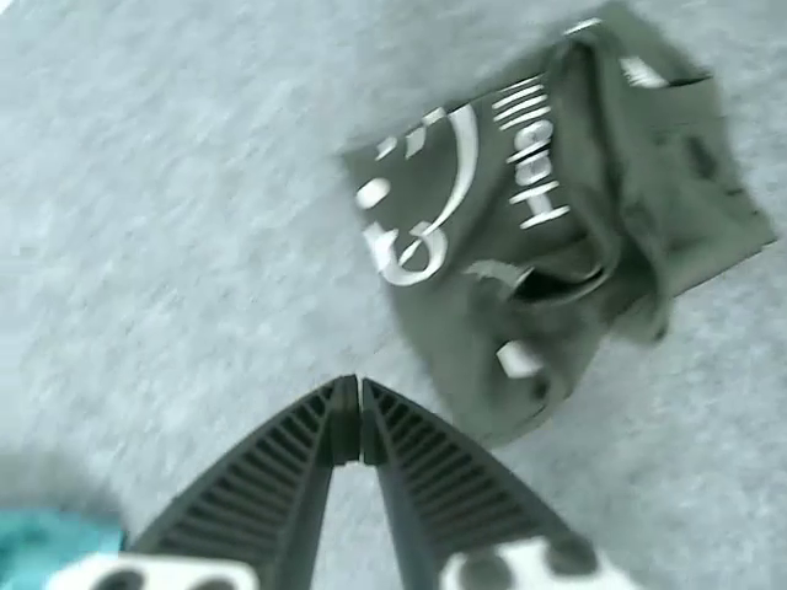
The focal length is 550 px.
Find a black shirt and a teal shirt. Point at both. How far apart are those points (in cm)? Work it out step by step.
Black shirt: pixel (552, 234), depth ~ 26.0 cm
Teal shirt: pixel (49, 540), depth ~ 27.8 cm
Offset in the image plane ~ 29.0 cm
Depth offset = 27.8 - 26.0 = 1.8 cm
Straight-line distance = sqrt(offset in the image plane**2 + depth offset**2) = sqrt(29.0**2 + 1.8**2) = 29.1 cm
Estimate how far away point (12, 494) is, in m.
0.320
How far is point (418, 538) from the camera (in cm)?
8.3
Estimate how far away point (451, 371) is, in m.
0.271
